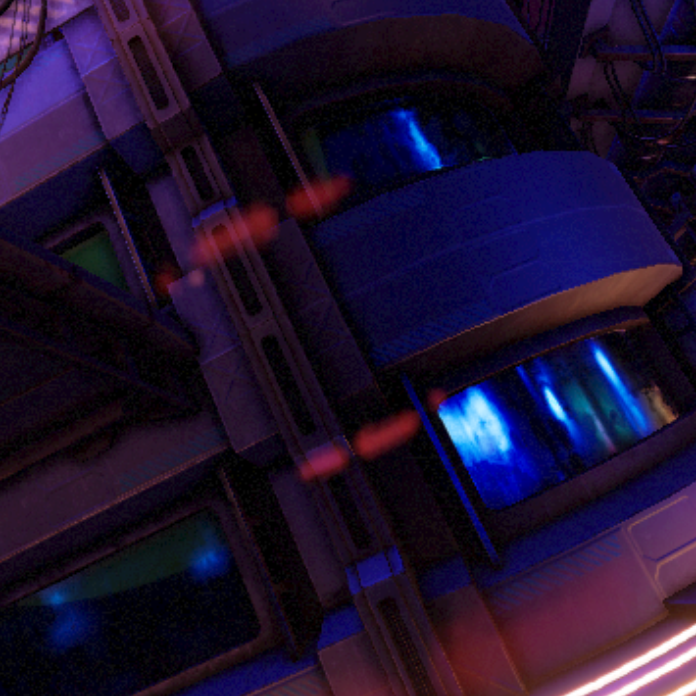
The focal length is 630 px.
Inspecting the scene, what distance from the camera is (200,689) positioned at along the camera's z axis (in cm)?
495

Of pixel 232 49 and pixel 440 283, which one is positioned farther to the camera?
pixel 232 49

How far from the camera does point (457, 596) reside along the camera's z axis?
4244 millimetres

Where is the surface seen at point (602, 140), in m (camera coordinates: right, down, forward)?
(4.76, -3.90, 11.99)

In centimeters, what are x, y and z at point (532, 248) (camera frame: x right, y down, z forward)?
(149, -82, 518)

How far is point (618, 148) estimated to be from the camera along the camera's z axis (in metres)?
11.3

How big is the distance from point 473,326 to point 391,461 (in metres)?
1.25

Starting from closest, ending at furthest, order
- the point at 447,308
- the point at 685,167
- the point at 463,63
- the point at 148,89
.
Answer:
the point at 447,308 → the point at 148,89 → the point at 463,63 → the point at 685,167

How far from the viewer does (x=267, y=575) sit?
15.8 feet

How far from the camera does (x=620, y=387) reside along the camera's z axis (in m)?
5.94

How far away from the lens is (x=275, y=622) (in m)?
5.09

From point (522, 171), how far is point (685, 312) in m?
2.84

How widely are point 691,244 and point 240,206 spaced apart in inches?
387

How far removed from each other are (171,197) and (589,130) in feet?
27.5

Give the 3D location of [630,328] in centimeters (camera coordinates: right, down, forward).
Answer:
(305, -21, 695)

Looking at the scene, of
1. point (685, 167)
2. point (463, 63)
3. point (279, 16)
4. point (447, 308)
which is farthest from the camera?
point (685, 167)

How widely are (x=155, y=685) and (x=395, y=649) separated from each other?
2.36 metres

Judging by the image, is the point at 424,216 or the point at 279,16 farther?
the point at 279,16

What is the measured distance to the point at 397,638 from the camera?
4.16 meters

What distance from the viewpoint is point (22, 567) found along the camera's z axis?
5.32 m

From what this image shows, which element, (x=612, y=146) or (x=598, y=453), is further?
(x=612, y=146)

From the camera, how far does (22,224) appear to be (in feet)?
19.6

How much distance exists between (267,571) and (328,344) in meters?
1.82
